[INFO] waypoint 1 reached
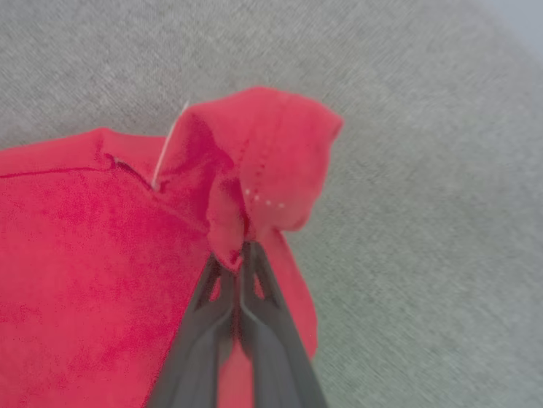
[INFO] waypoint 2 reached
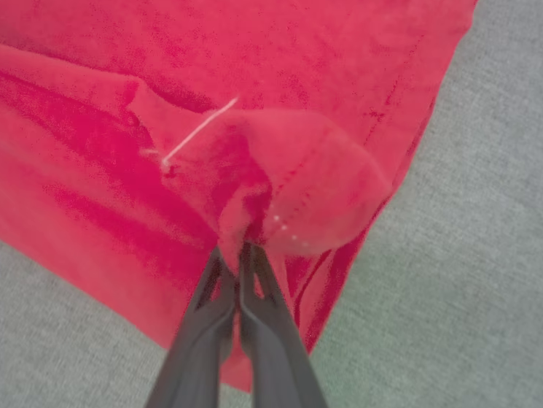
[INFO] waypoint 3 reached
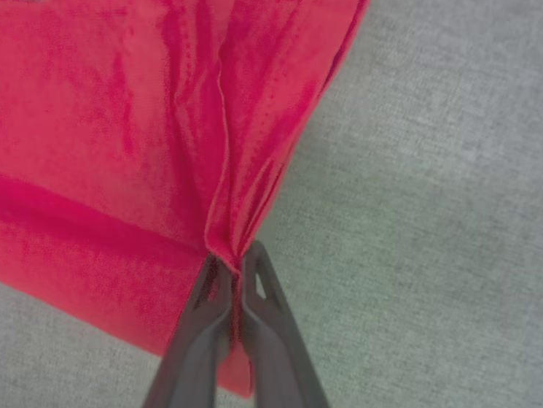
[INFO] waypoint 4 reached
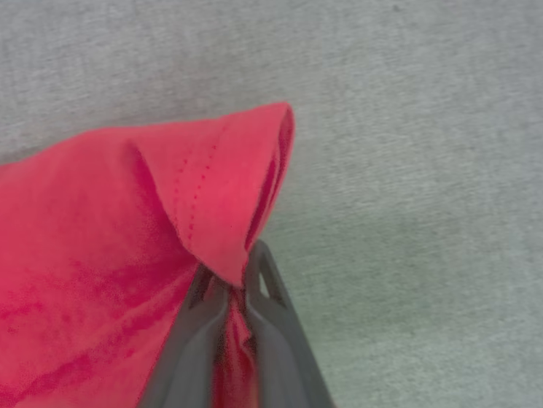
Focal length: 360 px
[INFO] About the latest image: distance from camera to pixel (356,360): 15.8 cm
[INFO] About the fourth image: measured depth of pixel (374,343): 15.8 cm
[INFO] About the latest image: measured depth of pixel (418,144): 16.6 cm
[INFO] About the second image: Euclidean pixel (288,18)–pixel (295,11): 0.6 cm
